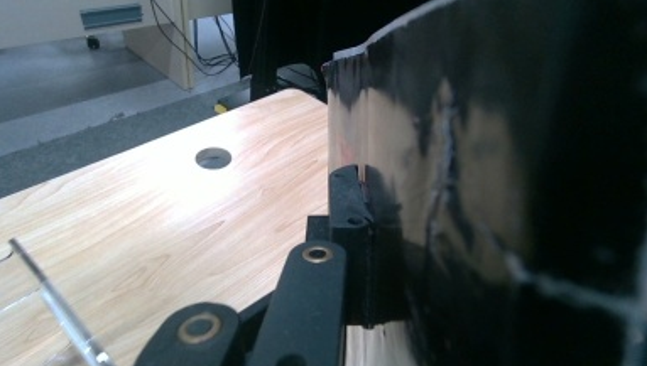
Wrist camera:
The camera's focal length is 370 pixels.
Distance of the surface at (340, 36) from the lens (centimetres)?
Roughly 162.8 centimetres
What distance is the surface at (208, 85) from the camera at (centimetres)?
Roughly 186.1 centimetres
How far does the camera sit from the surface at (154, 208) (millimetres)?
Roughly 439 millimetres
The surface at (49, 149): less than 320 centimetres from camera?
Yes
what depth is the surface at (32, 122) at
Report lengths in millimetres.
Roughly 1444 millimetres
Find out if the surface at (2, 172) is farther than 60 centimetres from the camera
Yes
